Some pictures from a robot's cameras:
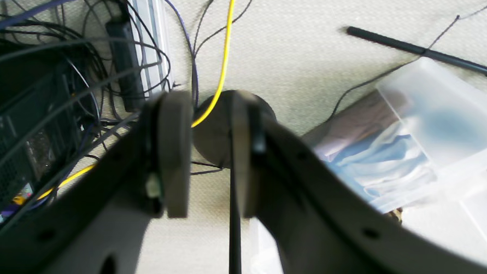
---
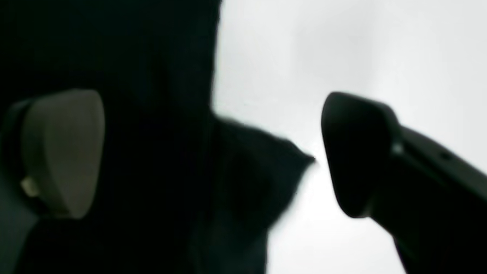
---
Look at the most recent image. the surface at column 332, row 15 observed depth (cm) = 23.0
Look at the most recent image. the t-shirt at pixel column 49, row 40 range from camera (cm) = 13.6
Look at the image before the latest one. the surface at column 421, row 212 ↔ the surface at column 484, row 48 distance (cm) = 38.8
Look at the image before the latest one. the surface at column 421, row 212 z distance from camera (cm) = 78.3
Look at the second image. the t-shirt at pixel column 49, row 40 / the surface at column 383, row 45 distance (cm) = 22.9
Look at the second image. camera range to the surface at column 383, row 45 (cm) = 24.2
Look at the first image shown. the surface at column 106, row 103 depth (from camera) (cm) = 70.1
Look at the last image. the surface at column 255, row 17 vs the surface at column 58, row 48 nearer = surface at column 58, row 48
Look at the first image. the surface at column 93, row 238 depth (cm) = 6.0
